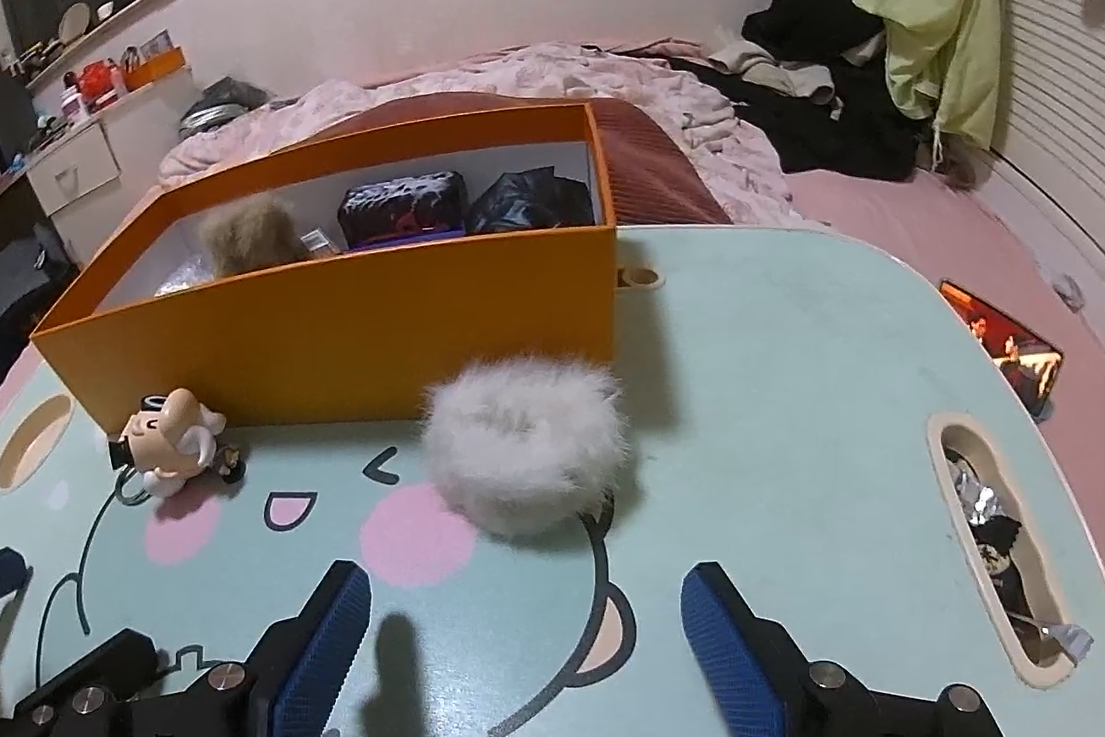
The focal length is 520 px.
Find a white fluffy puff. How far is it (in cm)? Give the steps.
Pixel: (523, 442)
Edge pixels: (426, 461), (625, 431)
Size in pixels = sqrt((625 - 426)^2 + (461 - 431)^2) = 201 px
Physical size ≈ 5.2 cm
Depth = focal length * physical size / size in pixels = 520 * 5.2 / 201 = 13.5 cm
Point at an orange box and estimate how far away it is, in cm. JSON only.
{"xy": [330, 339], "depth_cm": 14.2}
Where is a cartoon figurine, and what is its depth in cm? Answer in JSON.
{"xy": [166, 442], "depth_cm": 14.4}
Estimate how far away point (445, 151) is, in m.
0.207
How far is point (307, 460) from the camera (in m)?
0.165
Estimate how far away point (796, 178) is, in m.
0.605
